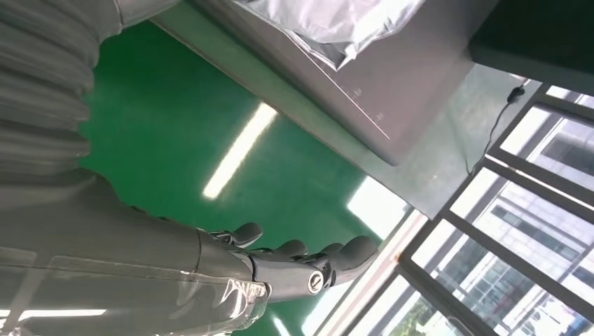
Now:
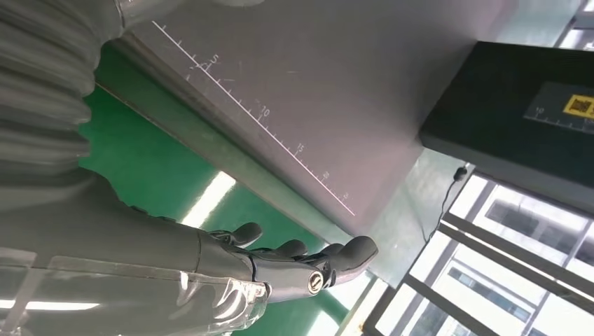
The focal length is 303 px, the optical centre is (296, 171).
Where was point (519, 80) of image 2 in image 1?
out of view
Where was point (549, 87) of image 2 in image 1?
out of view
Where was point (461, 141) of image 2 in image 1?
[521, 52]
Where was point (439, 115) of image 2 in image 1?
[496, 22]
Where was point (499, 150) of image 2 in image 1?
[569, 59]
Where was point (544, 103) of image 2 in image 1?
out of view
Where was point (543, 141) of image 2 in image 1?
out of view
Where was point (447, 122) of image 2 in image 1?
[506, 30]
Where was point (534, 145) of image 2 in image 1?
out of view
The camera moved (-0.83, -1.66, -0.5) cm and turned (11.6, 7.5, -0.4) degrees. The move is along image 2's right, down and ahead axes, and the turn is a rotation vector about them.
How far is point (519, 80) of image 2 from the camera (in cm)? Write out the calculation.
Match in image 1: out of view, so can't triangulate
Estimated depth ≈ 31.5 cm
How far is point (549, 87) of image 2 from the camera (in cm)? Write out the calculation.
Match in image 1: out of view, so can't triangulate
Estimated depth ≈ 29.5 cm
